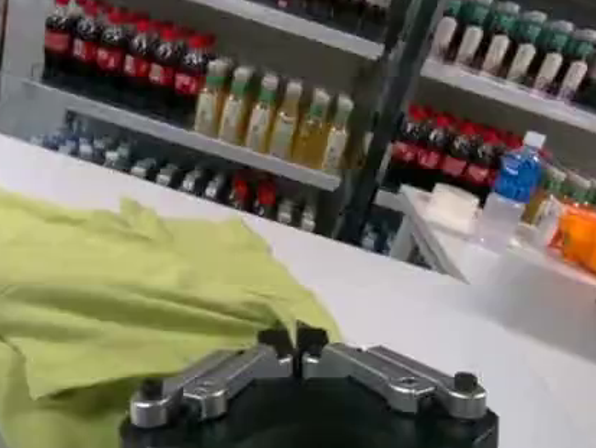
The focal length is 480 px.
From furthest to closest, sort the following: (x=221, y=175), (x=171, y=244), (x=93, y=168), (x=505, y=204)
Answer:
(x=221, y=175), (x=505, y=204), (x=93, y=168), (x=171, y=244)

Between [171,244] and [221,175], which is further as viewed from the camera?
[221,175]

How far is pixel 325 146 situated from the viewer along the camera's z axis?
51.72 inches

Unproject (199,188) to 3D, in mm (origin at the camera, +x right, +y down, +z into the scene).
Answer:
(-286, -102, 1380)

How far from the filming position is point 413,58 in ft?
3.69

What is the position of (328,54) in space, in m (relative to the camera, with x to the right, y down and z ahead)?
(0.096, -0.548, 1.565)

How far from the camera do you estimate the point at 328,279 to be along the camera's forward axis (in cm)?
49.7

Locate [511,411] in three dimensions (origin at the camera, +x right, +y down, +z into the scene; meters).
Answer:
(0.165, 0.145, 0.370)

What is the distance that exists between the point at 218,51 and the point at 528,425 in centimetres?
145.6

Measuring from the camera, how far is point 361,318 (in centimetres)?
43.9

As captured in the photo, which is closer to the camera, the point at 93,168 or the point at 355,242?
the point at 93,168

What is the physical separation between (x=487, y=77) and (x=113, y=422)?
1308 mm

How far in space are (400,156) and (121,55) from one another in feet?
2.60

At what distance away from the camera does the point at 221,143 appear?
50.38 inches

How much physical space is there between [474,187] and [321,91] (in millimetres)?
504

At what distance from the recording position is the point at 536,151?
2.679 ft

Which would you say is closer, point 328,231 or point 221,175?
point 328,231

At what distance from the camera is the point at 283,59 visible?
61.78 inches

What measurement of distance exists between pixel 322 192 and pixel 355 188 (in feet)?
0.92

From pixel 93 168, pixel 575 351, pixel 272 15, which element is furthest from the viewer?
pixel 272 15

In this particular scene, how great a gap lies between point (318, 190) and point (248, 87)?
1.301 ft

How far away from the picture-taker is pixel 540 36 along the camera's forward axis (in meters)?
1.27

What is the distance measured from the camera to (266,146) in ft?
4.33
